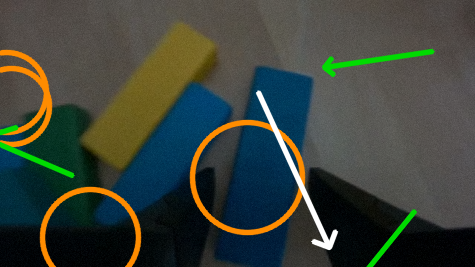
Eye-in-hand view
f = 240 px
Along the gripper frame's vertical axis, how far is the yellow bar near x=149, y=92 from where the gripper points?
35mm up

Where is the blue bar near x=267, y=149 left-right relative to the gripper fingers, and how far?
2mm to the right

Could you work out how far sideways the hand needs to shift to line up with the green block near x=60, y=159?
90mm to the left

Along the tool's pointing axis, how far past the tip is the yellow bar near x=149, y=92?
16mm

